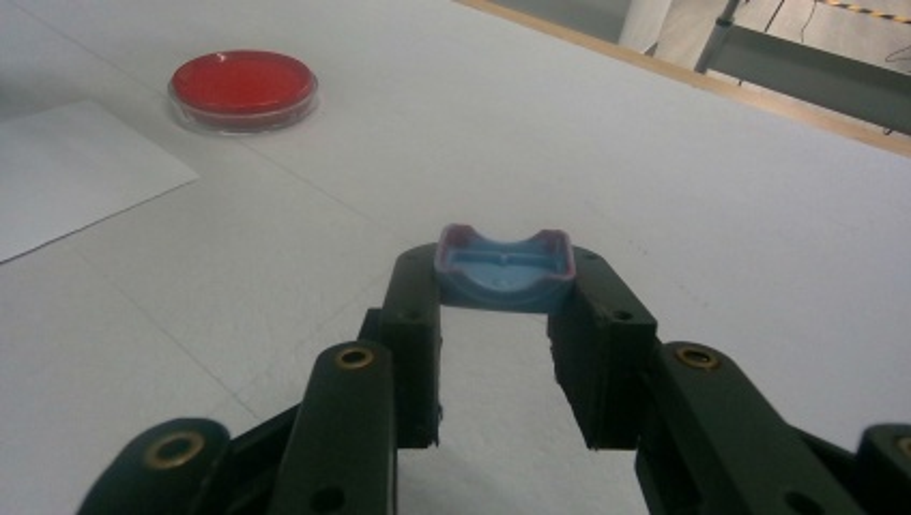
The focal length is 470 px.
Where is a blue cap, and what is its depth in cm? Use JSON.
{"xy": [505, 271], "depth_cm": 8.1}
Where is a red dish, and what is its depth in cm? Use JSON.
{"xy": [243, 89], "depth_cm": 26.0}
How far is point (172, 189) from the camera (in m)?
0.21
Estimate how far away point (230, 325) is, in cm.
16.5
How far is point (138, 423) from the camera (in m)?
0.14
